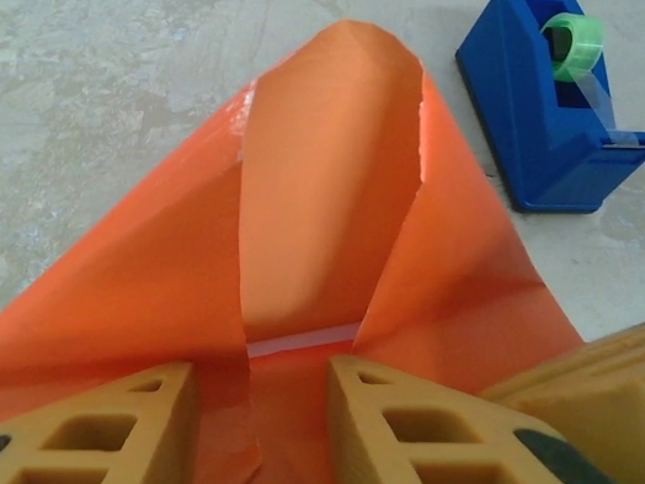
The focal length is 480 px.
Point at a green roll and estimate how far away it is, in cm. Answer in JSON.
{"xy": [580, 52], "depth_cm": 30.1}
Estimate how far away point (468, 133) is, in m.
0.351
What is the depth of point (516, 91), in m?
0.318
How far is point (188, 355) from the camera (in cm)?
9.5
